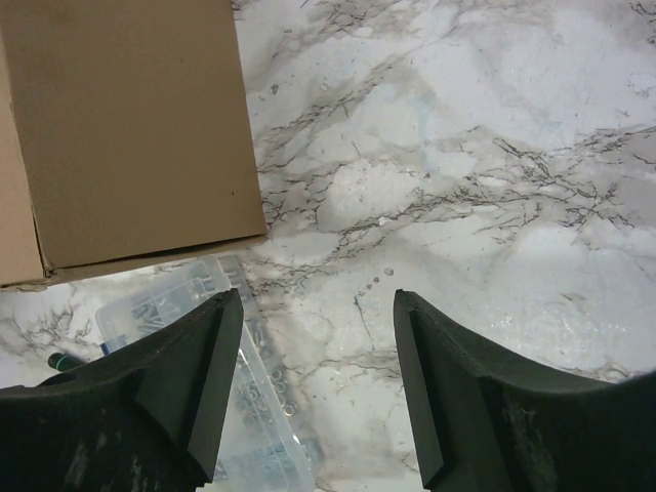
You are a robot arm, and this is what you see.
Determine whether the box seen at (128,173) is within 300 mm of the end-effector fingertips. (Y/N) Y
